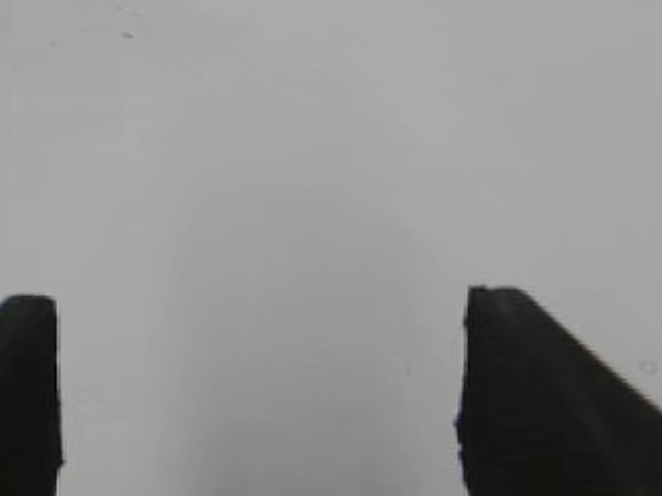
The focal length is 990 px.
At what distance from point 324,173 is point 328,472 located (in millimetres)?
129

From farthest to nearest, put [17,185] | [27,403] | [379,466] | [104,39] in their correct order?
1. [104,39]
2. [17,185]
3. [379,466]
4. [27,403]

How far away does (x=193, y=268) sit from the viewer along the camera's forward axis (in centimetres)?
38.8

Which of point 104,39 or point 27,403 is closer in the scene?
point 27,403

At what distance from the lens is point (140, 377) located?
360 mm

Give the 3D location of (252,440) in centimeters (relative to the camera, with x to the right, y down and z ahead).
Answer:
(-2.8, 6.6, 35.2)

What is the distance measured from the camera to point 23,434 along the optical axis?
10.3cm

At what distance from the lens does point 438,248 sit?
404 mm

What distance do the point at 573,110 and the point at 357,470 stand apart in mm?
198

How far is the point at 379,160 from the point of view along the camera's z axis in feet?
1.395

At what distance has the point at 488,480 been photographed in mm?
115

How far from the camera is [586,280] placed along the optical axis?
402mm

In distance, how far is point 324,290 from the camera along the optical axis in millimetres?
388

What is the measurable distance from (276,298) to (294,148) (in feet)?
0.245

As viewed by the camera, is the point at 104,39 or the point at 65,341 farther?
the point at 104,39

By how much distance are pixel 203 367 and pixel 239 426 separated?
0.026 metres

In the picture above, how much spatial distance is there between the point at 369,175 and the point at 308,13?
3.93 inches

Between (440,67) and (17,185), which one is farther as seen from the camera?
(440,67)

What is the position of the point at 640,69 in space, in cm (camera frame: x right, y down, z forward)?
(14.4, -8.4, 46.9)

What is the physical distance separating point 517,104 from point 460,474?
0.176 metres

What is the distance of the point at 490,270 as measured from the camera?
0.400 meters

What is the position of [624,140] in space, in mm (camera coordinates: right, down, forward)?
(129, -48, 444)

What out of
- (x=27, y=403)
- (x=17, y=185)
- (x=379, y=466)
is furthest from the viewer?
(x=17, y=185)
